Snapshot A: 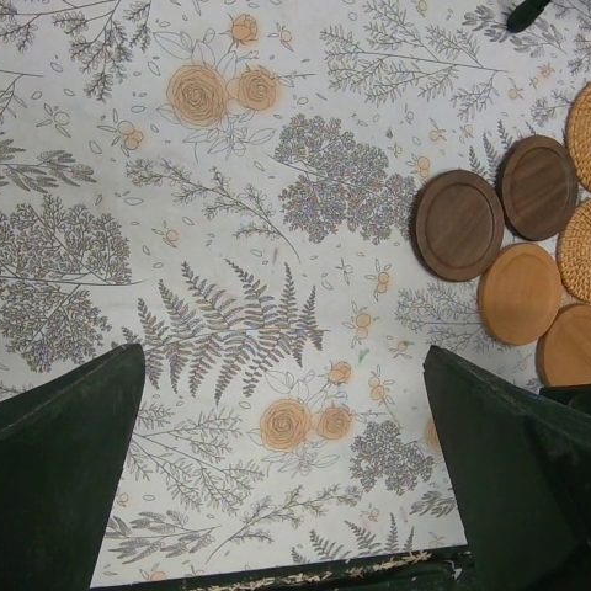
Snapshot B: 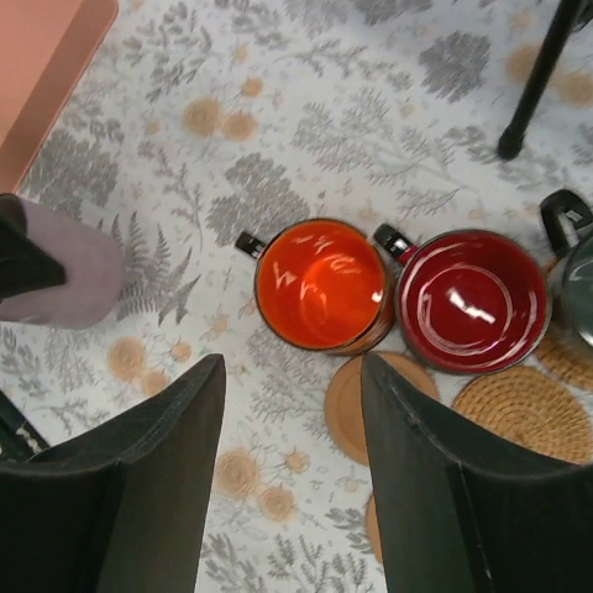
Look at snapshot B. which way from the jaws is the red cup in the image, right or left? Right
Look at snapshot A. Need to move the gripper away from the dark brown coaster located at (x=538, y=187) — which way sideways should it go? Left
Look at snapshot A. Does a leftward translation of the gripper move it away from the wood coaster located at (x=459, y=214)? Yes
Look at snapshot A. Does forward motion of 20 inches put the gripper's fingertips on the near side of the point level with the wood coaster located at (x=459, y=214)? No
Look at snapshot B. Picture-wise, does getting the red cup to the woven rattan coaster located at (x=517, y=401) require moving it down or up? Down
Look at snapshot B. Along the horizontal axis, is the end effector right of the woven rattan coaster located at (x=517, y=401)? No
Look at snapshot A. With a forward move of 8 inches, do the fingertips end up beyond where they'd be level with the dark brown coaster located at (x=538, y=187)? No
